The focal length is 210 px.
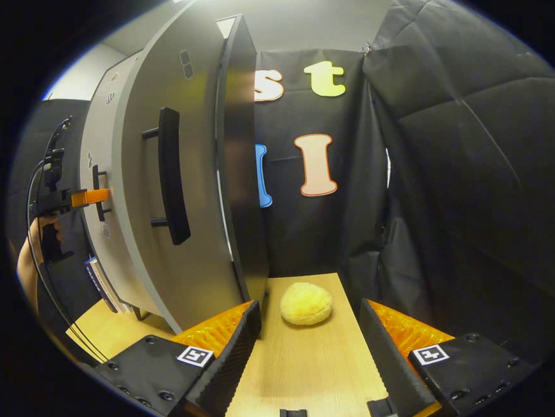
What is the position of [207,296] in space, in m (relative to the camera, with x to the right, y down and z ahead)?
(-0.114, 0.149, 0.276)

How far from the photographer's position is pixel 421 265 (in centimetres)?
65.1

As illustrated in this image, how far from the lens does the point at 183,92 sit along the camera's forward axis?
0.22m

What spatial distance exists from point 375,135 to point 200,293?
980 mm

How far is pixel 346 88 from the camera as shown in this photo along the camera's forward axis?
2.759ft

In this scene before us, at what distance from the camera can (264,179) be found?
88.7 cm

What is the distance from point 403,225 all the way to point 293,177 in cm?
55.8

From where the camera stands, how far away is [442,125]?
356 millimetres

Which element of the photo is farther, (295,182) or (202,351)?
(295,182)

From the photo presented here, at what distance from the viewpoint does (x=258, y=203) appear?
0.68 meters

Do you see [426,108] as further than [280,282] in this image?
No

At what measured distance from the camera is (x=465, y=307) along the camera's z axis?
332mm

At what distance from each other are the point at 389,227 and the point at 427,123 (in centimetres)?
59.8

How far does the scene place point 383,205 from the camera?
873 millimetres

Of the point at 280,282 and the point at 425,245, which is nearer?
the point at 425,245

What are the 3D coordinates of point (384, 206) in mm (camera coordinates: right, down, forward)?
(508, -13, 875)

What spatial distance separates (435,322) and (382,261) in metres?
0.45
